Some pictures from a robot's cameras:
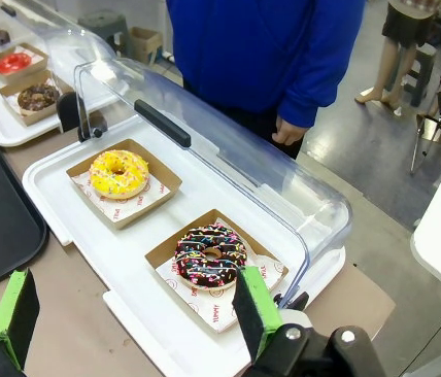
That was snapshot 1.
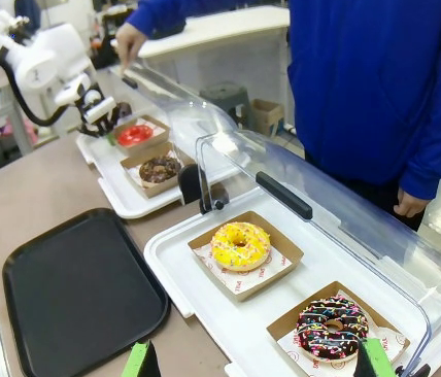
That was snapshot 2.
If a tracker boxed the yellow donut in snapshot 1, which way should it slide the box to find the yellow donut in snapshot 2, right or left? right
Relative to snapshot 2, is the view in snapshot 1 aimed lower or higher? lower
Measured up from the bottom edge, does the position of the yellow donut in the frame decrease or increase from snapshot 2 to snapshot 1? increase
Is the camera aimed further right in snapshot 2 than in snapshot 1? no
